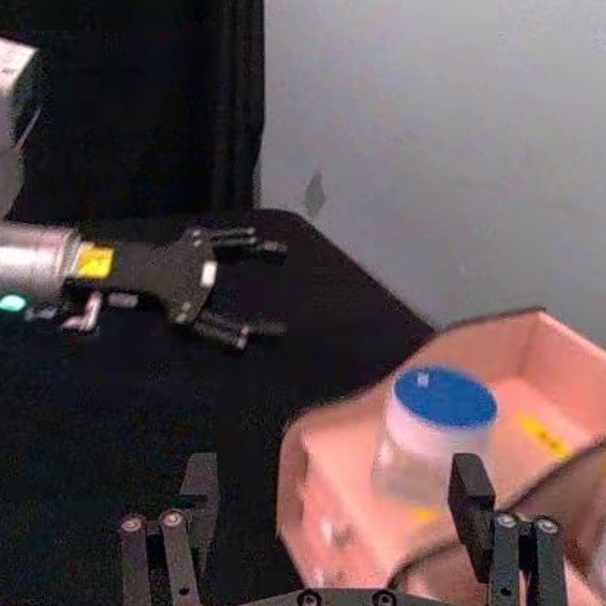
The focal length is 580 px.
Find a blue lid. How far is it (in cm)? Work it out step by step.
Pixel: (439, 395)
Edges: (397, 380), (495, 415)
Span in the image = √((495 − 397)² + (415 − 380)²) = 104 px
Physical span ≈ 5.0 cm
Distance from the camera = focal length × physical span / span in the image = 580 × 5.0 / 104 = 27.9 cm
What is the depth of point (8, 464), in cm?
41.3
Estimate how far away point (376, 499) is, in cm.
30.1
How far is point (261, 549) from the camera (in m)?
0.36
